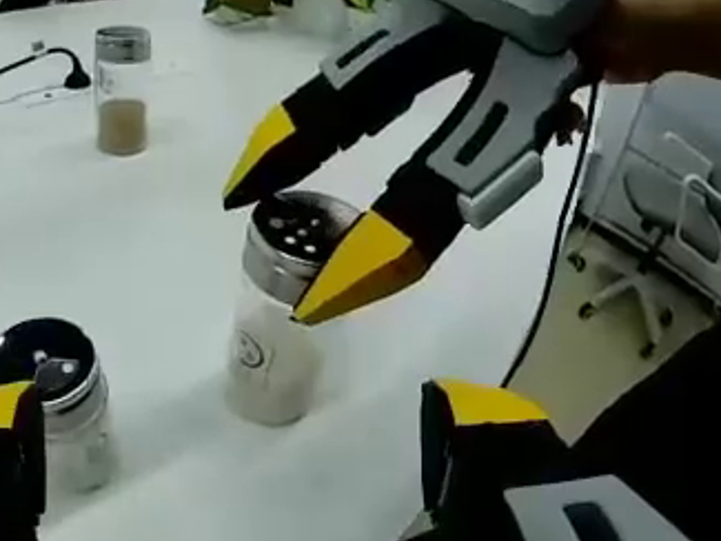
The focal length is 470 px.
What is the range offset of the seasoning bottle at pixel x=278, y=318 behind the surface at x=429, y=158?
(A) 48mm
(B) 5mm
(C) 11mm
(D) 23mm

A

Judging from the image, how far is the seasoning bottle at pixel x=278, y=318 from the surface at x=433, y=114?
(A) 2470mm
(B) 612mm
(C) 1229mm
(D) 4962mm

B

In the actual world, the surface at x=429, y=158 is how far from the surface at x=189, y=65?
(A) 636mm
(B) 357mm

A

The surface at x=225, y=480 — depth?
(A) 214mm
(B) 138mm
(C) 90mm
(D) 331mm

A

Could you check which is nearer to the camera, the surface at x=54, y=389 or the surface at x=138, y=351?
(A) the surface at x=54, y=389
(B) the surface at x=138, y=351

A

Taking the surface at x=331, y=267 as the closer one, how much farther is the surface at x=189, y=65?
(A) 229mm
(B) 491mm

B

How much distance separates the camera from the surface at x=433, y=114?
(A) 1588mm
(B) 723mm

B

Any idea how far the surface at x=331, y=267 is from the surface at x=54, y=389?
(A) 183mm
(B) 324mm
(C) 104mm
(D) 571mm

C

